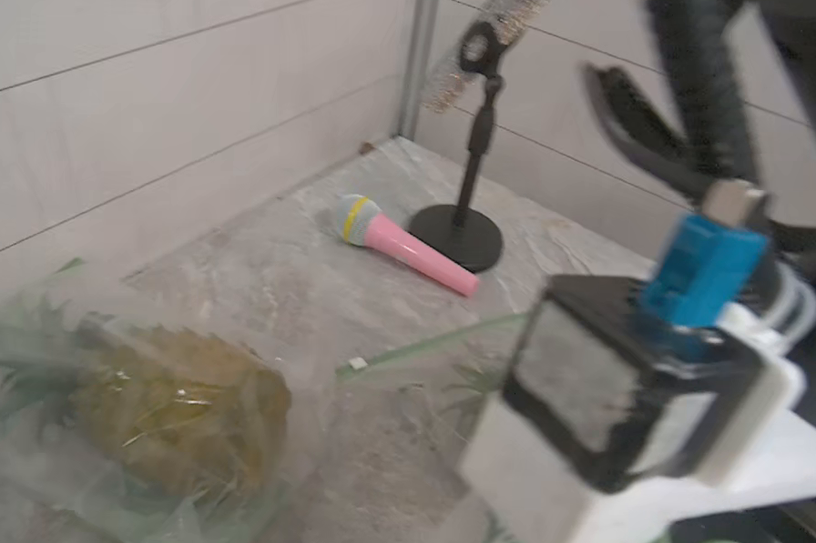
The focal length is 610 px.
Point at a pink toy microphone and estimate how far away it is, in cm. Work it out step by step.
Pixel: (362, 224)
Endpoints: (338, 205), (459, 293)
Size in pixels = sqrt((459 - 338)**2 + (293 - 205)**2) = 150 px
Actual size ~ 16.0 cm
Depth = focal length * actual size / size in pixels = 610 * 16.0 / 150 = 65.1 cm
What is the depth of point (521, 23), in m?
0.550
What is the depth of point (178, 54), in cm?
57.4
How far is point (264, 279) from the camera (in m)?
0.635
